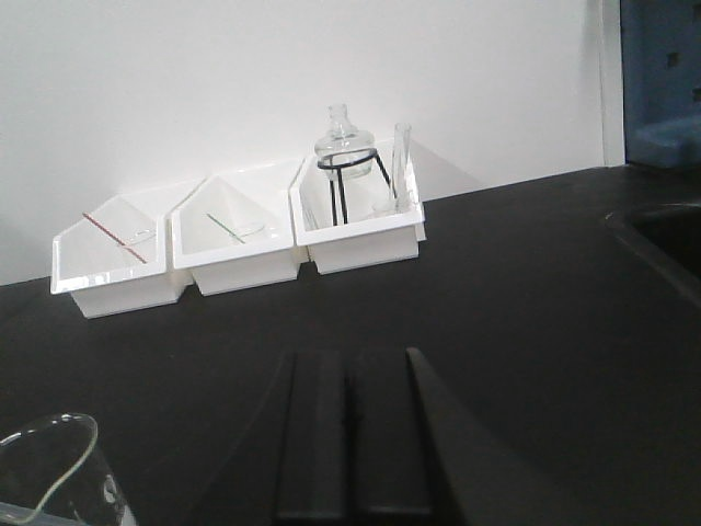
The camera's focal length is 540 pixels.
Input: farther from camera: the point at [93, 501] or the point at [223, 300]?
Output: The point at [223, 300].
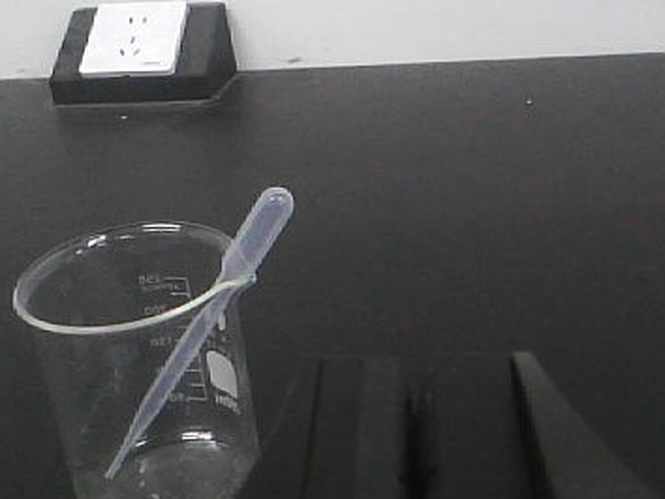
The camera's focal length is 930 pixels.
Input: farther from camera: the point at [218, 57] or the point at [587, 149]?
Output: The point at [218, 57].
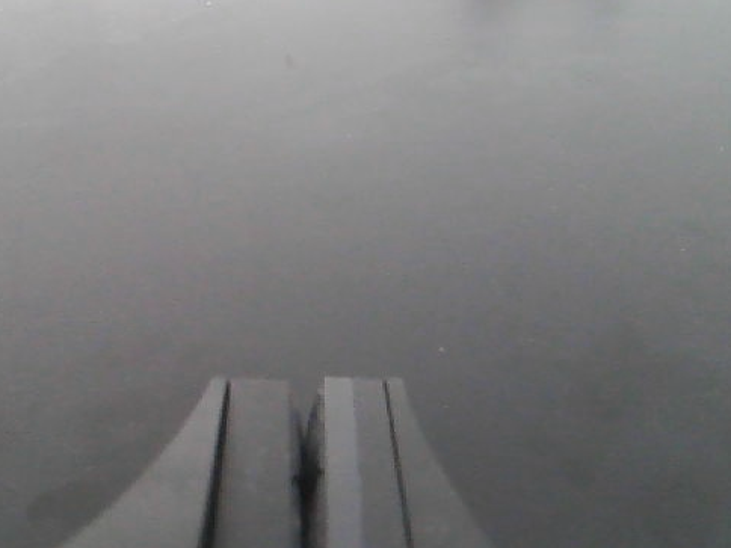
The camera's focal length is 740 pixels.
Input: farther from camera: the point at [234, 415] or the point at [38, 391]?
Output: The point at [38, 391].
